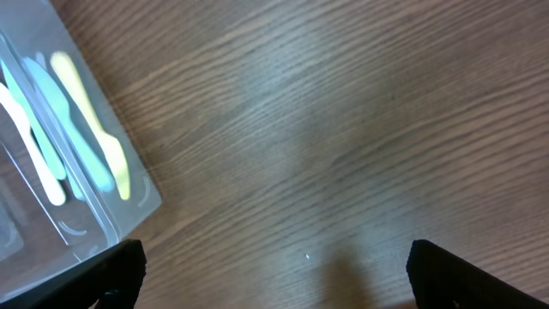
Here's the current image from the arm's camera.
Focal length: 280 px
How far away along the pointing direction is the light blue knife seen at column 56, row 99 from the gripper fingertips?
Answer: 24 cm
Exercise: find the lateral displacement from the fingertips to the white plastic utensil seen at column 54, row 191.
Answer: 27 cm left
Tell me the sideways offset of the light blue knife seen at column 56, row 99 relative to the end effector.
Answer: 25 cm left
What's the offset between my fingertips and the yellow knife seen at column 63, row 67, per axis of my own frame?
Answer: 23 cm left, 3 cm up and 24 cm forward
Forward distance along the tool axis, fingertips to the white plastic utensil seen at column 54, row 191?
Answer: 22 cm
